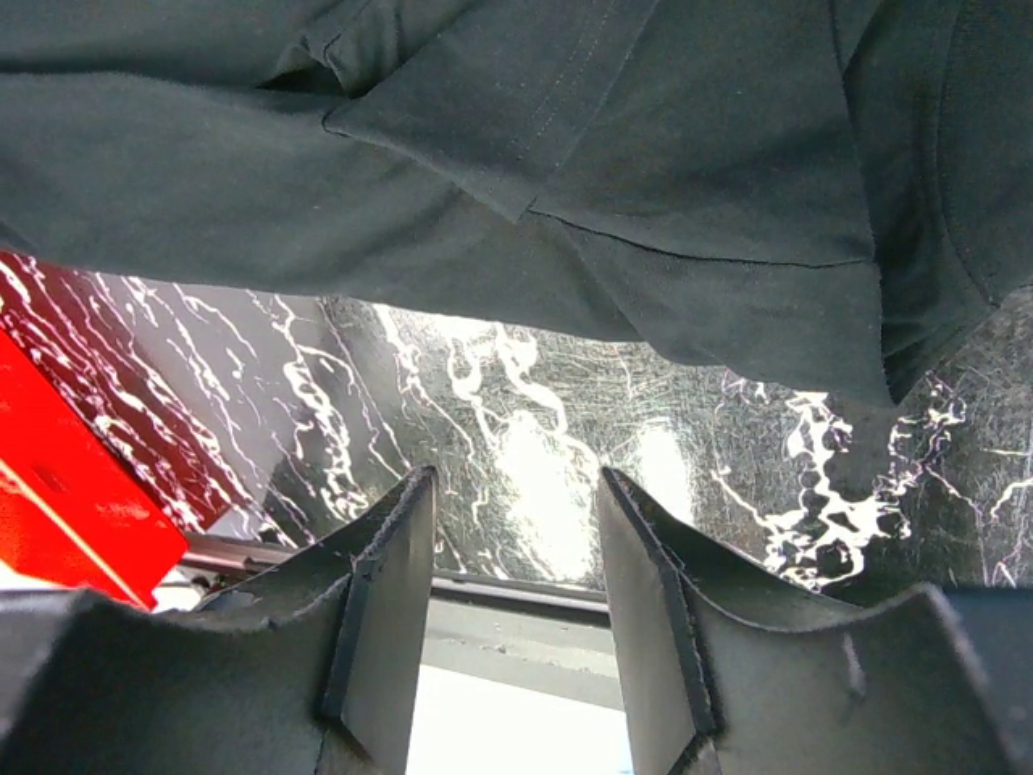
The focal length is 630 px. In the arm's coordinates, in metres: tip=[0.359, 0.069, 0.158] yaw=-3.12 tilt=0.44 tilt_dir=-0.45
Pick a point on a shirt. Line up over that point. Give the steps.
Shirt: pixel (485, 131)
Where the gripper would land: (641, 261)
Offset right in the picture ≈ -0.064 m
Offset up in the picture ≈ 0.039 m
Picture right, in the arm's axes = (cos(yaw), sin(yaw)) = (cos(-3.12), sin(-3.12)) = (-1.000, -0.022)
Picture up, in the arm's axes = (-sin(yaw), cos(yaw)) = (0.022, -1.000)
Move = offset right × picture right + offset up × picture up = -0.064 × (-1.000, -0.022) + 0.039 × (0.022, -1.000) = (0.065, -0.038) m
New position = tip + move = (0.359, 0.069) + (0.065, -0.038) = (0.424, 0.031) m
Length of the move = √(0.065² + (-0.038)²) = 0.075 m
Lined up before moving (within 0.02 m)? 0.075 ≥ 0.02, so no
